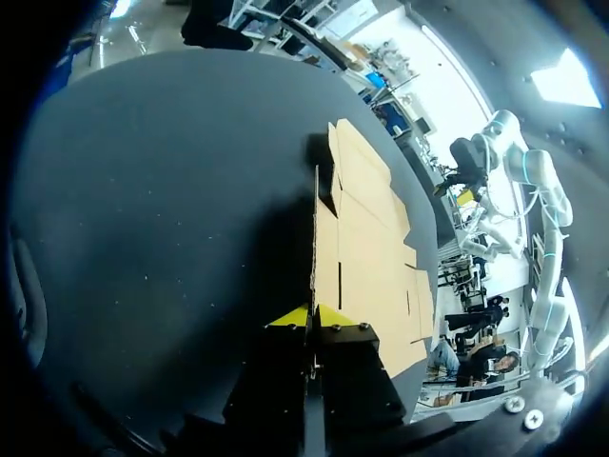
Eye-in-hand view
Query: At what distance from the camera does the point at column 413, row 162 appear?
Result: Around 104.5 centimeters
Query: Measure the straight-line distance from the flat box seen at column 365, row 239 to the point at column 198, row 375.
Result: Around 23.7 centimeters
Query: The flat box seen at column 365, row 239 — depth?
Result: Around 25.8 centimeters
Query: How much distance separates the camera from the point at column 241, row 223?
Result: Around 15.3 centimeters
Query: What's the depth to the point at column 198, row 375?
Result: Around 9.0 centimeters
